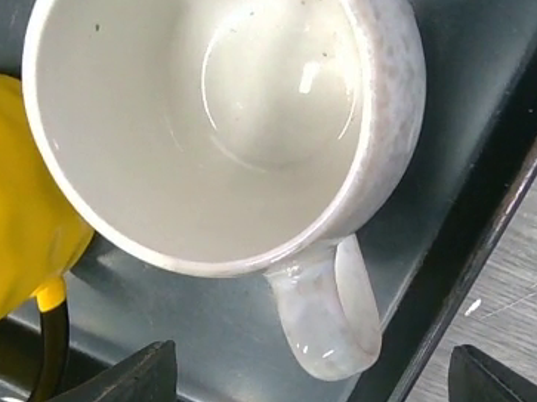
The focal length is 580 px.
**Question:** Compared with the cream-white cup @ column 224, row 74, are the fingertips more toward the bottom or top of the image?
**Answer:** The fingertips are nearer the bottom of the image than the cream-white cup @ column 224, row 74.

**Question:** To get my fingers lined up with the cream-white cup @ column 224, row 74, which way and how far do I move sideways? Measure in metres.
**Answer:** It's 0.029 metres to the left.

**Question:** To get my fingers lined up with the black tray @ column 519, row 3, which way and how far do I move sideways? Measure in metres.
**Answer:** It's 0.065 metres to the right.

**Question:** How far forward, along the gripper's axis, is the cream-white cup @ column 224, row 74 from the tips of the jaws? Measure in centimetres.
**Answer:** Roughly 9.2 centimetres.

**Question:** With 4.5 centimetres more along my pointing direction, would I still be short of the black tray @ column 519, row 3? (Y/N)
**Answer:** Y

